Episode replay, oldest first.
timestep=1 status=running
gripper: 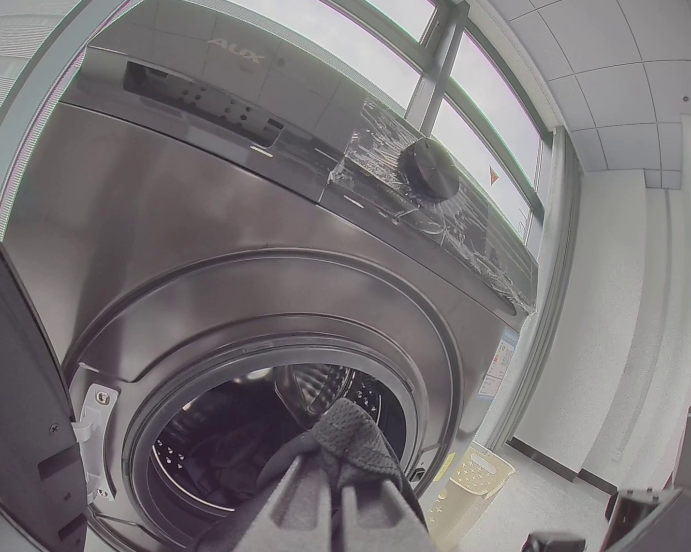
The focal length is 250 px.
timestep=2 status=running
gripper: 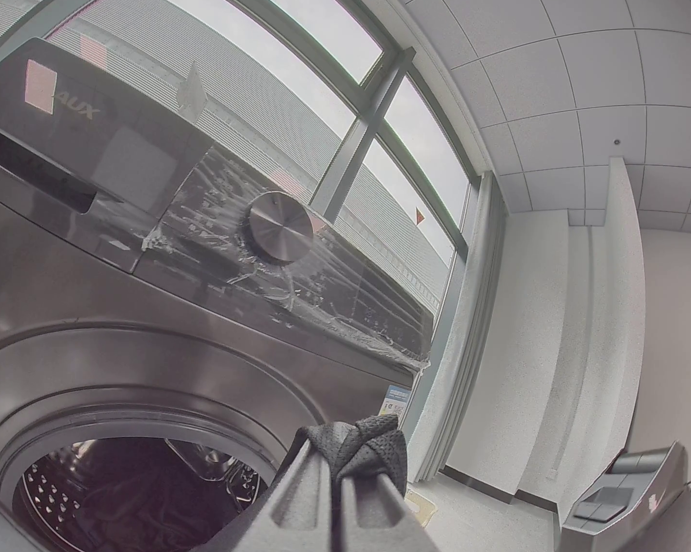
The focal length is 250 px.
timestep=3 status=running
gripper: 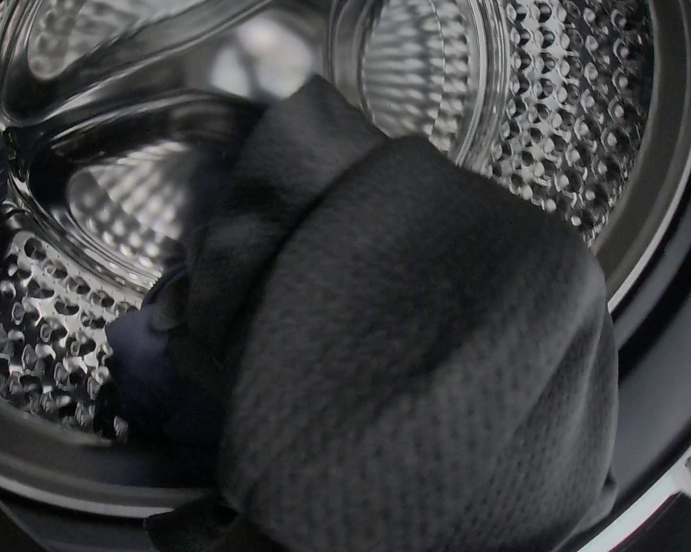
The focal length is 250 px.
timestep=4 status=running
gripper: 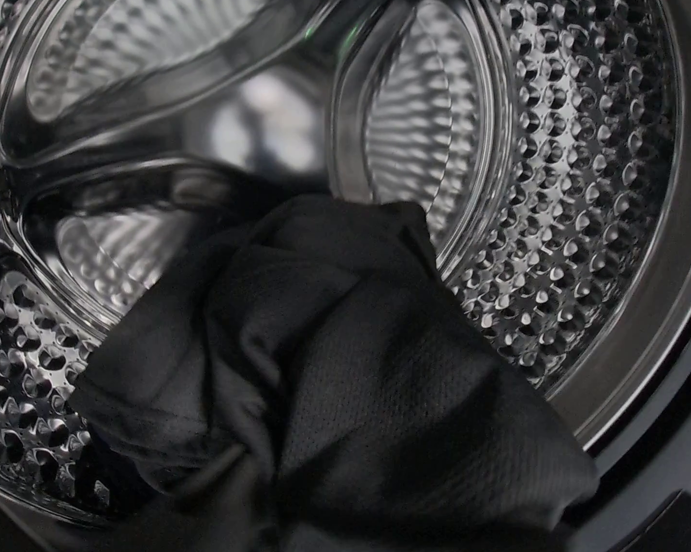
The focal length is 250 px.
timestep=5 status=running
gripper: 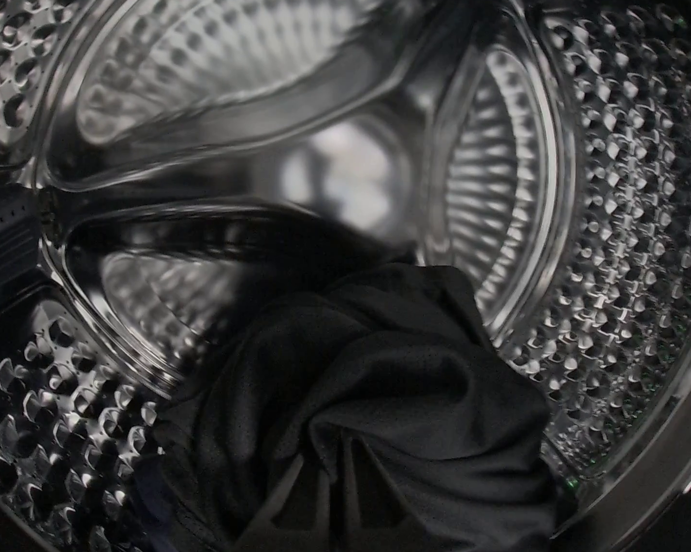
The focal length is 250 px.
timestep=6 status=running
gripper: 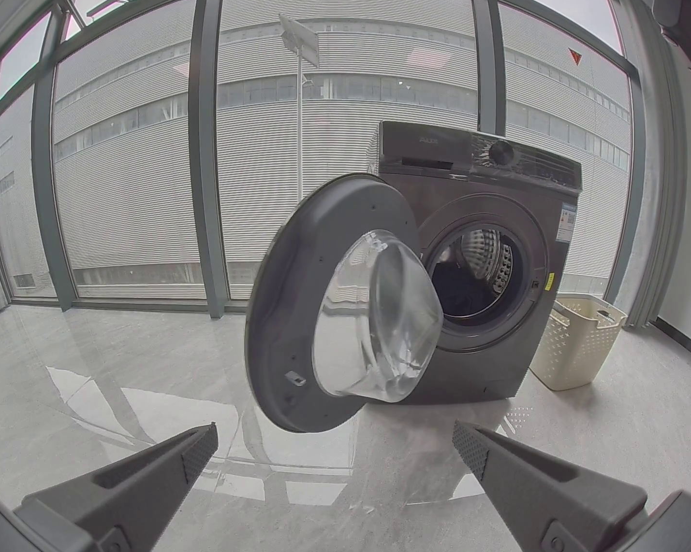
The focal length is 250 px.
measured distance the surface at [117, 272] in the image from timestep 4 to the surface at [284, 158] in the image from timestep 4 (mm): 184
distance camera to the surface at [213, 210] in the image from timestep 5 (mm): 147
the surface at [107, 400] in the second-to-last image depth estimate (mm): 136
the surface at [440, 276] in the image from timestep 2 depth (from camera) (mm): 2017
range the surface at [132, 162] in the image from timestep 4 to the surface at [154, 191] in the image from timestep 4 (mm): 27
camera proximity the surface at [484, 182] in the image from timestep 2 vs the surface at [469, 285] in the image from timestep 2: surface at [469, 285] in the image from timestep 2
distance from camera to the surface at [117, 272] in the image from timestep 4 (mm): 179
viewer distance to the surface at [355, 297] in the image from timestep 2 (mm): 255
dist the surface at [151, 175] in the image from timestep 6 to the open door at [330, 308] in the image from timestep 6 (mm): 1558
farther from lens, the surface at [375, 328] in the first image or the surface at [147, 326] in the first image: surface at [375, 328] in the first image
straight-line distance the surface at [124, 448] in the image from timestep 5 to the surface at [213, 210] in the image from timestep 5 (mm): 198
